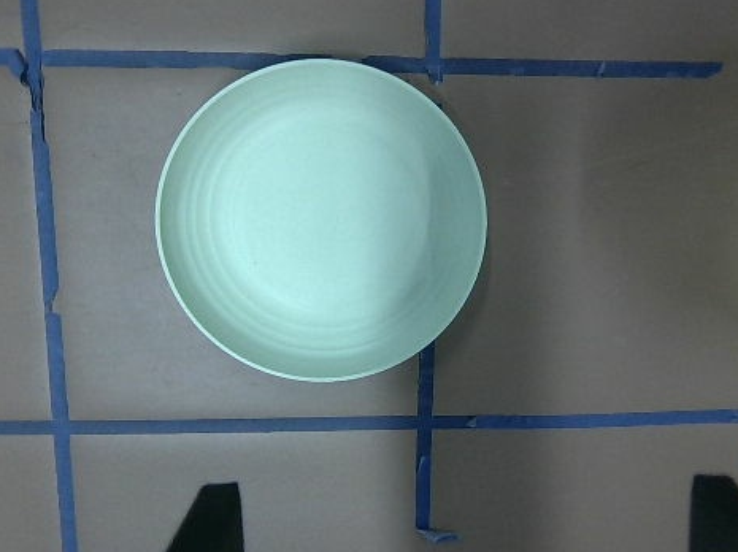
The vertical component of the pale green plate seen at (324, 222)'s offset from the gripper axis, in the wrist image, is thirty-one millimetres up.
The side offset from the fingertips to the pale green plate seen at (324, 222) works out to sixty-six millimetres left.
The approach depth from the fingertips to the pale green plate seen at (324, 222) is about three hundred seventeen millimetres.
